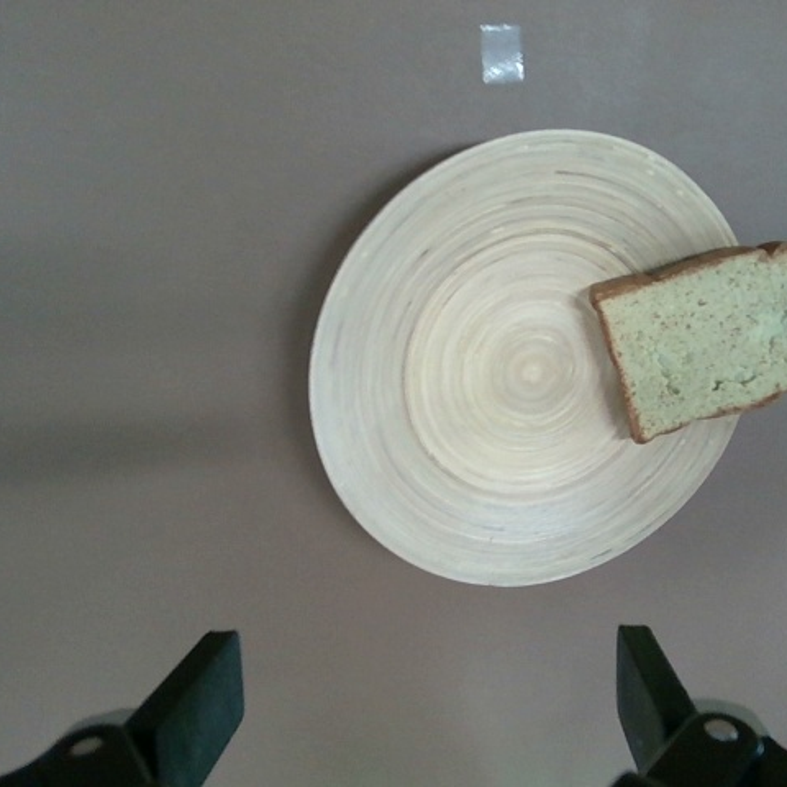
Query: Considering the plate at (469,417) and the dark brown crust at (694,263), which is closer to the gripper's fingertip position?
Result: plate
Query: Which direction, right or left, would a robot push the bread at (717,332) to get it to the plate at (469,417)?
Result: left
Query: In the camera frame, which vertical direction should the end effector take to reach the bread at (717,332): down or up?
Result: up
